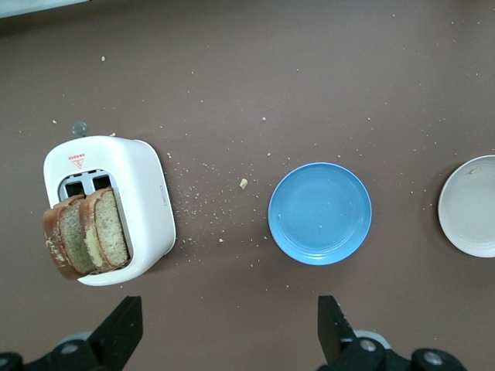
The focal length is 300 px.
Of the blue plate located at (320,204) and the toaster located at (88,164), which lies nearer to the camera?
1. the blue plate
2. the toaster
2
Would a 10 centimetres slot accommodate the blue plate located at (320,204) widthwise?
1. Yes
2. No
2
